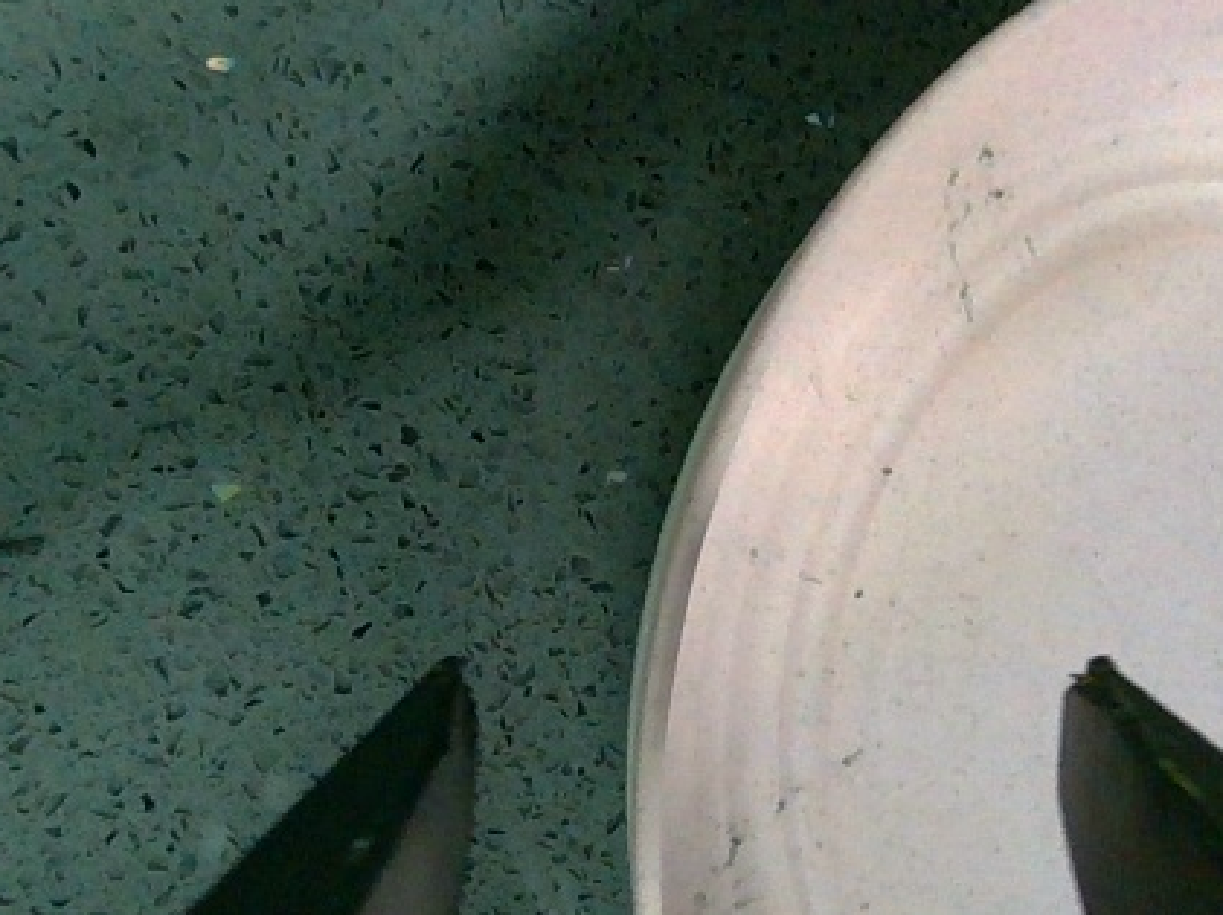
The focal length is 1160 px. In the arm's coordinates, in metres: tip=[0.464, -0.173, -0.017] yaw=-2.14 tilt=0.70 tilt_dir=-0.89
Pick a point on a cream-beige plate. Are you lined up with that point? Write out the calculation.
Cream-beige plate: pixel (1172, 361)
Spot straight below the gripper: (662, 681)
Offset right in the picture ≈ 0.093 m
Offset up in the picture ≈ 0.050 m
Picture right, in the arm's axes = (cos(yaw), sin(yaw)) = (cos(-2.14), sin(-2.14)) = (-0.539, -0.842)
Picture up, in the arm's axes = (-sin(yaw), cos(yaw)) = (0.842, -0.539)
Move = offset right × picture right + offset up × picture up = 0.093 × (-0.539, -0.842) + 0.050 × (0.842, -0.539) = (-0.008, -0.105) m
Goal = tip + move = (0.464, -0.173) + (-0.008, -0.105) = (0.456, -0.278) m
Distance to move = √((-0.008)² + (-0.105)²) = 0.105 m
Lined up (within 0.02 m)? 0.105 ≥ 0.02, so no
